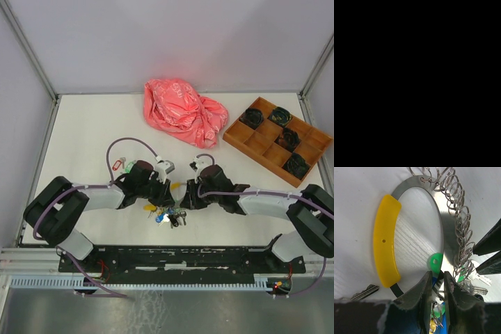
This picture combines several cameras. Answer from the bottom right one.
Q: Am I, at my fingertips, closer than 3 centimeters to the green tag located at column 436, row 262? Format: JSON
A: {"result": true}
